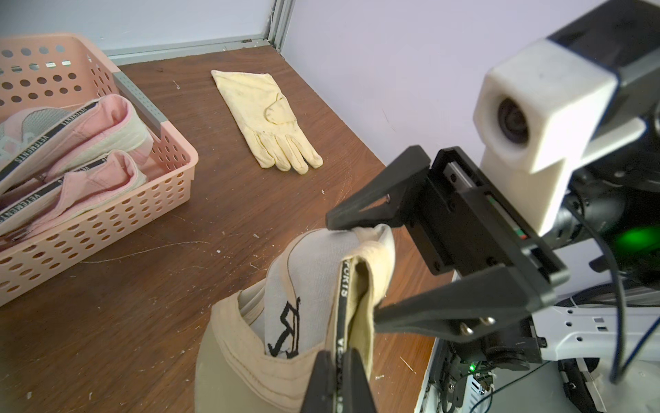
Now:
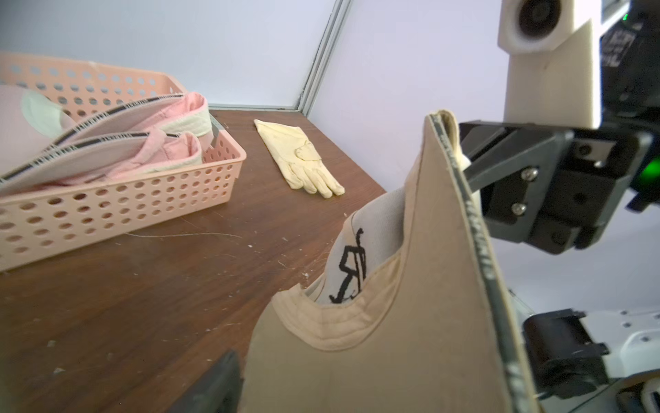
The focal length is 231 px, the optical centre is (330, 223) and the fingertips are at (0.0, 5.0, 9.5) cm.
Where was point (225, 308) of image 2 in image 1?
[198, 326]
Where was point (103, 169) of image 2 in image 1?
[23, 228]
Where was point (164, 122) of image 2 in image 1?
[82, 149]
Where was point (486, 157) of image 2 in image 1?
[429, 296]
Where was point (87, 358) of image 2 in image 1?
[68, 402]
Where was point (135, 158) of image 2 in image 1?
[57, 209]
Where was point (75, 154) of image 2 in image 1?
out of view
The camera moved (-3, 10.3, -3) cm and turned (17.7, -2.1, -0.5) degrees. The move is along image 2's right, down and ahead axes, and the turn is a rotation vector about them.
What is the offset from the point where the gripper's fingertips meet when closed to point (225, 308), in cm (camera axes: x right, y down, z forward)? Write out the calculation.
In image 1: (198, 326)
Lens distortion: small
Corrected for the turn = (198, 326) rotated by (-17.7, 2.1, 0.5) degrees = (180, 423)
Shift in y = 423 - 308 = 115 px
Pixels from centre = 423 - 223 = 200 px
Depth = (focal length × move down - pixels from centre × move ahead) / shift = (231 × 10.3 - 200 × (-3)) / 115 = (2379.3 - (-600)) / 115 = 2979.3 / 115 = 25.9 cm
Right of the camera ≈ -11.7 cm
Down from the camera ≈ 8.8 cm
Offset = (right, down, depth) - fingertips = (-11.7, 8.8, 25.9) - (0.0, 5.0, 9.5) = (-11.7, 3.8, 16.4) cm
Between the fingers? no
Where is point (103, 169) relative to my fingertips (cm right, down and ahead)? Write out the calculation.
In image 1: (23, 228)
Lens distortion: small
Corrected for the turn = (23, 228) rotated by (-17.7, 2.1, 0.5) degrees = (30, 297)
Shift in y = 297 - 169 = 128 px
Pixels from centre = 297 - 223 = 74 px
Depth = (focal length × move down - pixels from centre × move ahead) / shift = (231 × 10.3 - 74 × (-3)) / 128 = (2379.3 - (-222)) / 128 = 2601.3 / 128 = 20.3 cm
Right of the camera ≈ -19.9 cm
Down from the camera ≈ -4.6 cm
Offset = (right, down, depth) - fingertips = (-19.9, -4.6, 20.3) - (0.0, 5.0, 9.5) = (-19.9, -9.6, 10.8) cm
Between the fingers? no
